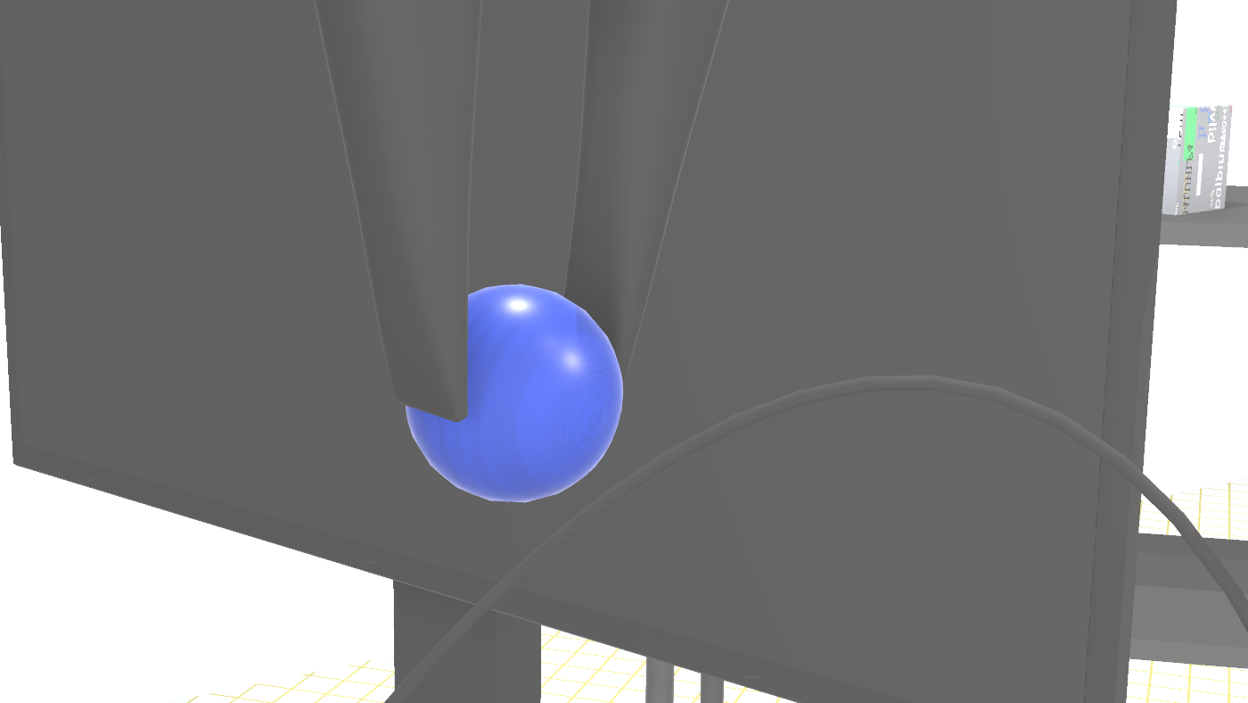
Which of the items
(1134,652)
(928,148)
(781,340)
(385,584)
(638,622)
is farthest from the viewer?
(385,584)

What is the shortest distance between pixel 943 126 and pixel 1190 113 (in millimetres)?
739

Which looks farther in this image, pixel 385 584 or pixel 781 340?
pixel 385 584

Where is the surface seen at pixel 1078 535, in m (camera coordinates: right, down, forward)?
(0.127, 0.052, 0.507)

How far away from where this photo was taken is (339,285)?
0.686 metres

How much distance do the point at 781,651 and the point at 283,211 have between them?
0.871ft

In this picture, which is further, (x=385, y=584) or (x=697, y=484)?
(x=385, y=584)

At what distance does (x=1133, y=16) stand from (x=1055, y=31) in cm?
2.2

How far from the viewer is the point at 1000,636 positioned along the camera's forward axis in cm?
52.7

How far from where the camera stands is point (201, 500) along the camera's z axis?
2.496ft

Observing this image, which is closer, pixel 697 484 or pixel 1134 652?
pixel 697 484

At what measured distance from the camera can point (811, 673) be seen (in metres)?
0.572

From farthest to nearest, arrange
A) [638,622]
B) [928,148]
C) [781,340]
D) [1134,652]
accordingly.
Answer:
[1134,652], [638,622], [781,340], [928,148]

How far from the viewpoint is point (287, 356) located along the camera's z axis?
2.333 feet

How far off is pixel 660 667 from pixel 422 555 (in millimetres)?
634

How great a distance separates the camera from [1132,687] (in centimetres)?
268.7

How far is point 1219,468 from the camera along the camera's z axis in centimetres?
380.0

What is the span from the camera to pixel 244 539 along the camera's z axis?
8.538ft

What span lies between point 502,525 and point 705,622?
0.303 ft

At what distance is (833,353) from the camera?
549mm

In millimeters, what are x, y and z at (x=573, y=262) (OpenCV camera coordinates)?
(-10, -17, 344)

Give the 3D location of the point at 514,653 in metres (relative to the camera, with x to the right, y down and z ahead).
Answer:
(-0.041, 0.114, 0.683)

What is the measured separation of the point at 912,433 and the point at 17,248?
46.4 cm
